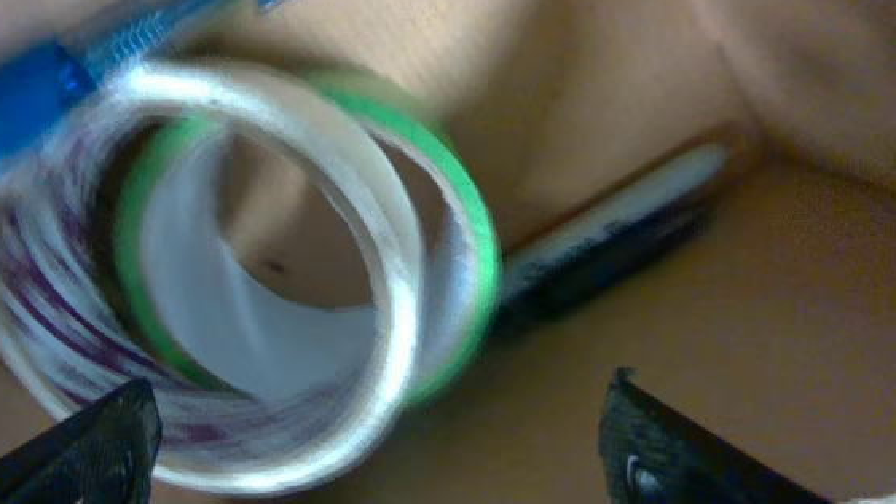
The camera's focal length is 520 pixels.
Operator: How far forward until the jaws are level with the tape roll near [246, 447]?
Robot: approx. 0.6 in
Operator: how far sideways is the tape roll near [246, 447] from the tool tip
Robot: left 1.2 in
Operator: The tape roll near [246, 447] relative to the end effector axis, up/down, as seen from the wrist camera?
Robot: down 1.1 in
